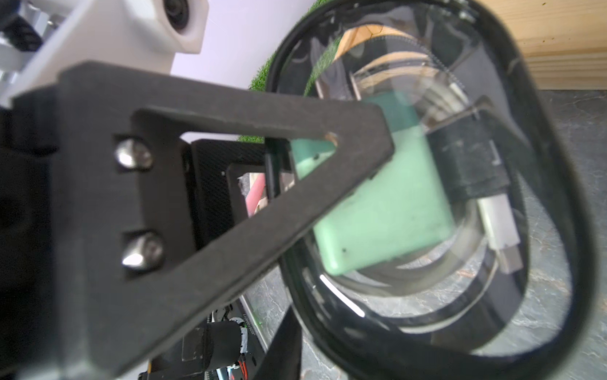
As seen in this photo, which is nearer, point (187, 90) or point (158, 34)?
point (187, 90)

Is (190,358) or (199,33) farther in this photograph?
(190,358)

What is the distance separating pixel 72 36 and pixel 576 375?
330mm

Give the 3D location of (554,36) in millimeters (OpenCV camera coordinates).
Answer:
(252, -143, 220)

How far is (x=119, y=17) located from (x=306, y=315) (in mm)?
100

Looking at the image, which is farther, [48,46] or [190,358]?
[190,358]

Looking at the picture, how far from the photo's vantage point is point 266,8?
0.54 meters

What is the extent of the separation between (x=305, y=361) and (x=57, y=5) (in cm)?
38.9

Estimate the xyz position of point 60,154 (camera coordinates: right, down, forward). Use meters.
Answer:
(-0.048, -0.007, 0.053)

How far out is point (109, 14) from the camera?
0.239 feet

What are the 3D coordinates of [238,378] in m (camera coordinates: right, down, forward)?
(-0.104, 0.285, 0.422)

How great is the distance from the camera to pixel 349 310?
0.08 meters

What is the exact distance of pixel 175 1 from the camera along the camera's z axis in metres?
0.09

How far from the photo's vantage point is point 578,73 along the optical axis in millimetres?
191

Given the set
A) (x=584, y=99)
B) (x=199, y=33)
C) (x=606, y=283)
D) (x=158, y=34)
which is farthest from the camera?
(x=584, y=99)

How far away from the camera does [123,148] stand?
5.6cm

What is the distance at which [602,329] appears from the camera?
0.17 metres

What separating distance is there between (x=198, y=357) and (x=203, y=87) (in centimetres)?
41.7

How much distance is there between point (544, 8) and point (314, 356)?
1.529 feet

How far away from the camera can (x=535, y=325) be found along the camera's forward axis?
0.19 m

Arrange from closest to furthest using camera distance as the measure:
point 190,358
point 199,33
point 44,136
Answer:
point 44,136 < point 199,33 < point 190,358

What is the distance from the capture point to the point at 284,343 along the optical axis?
0.07 metres
